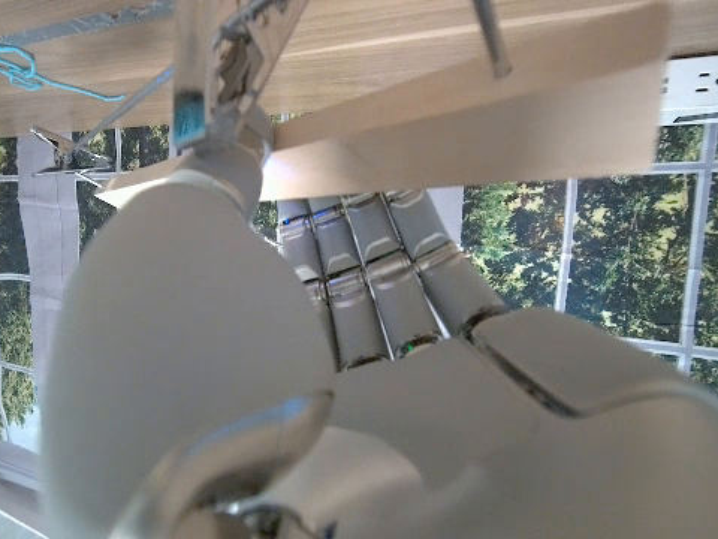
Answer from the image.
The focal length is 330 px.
<question>dist the surface at (51, 51) to the surface at (41, 298)? Answer in a sentence.</question>
<answer>I'd say 57.0cm.</answer>
<question>dist the surface at (24, 391) to the surface at (8, 410)? Answer in a sentence.</question>
<answer>I'd say 8.9cm.</answer>
<question>dist the surface at (35, 165) to the surface at (120, 41)? Answer in a sentence.</question>
<answer>I'd say 53.8cm.</answer>
<question>The surface at (41, 298) is how far from the camera? Answer in a sentence.</question>
<answer>The camera is 63.0cm from the surface at (41, 298).</answer>
<question>Distance from camera: which is greater, the surface at (120, 41) or the surface at (35, 165)? Answer in a sentence.</question>
<answer>The surface at (35, 165) sits farther back.</answer>
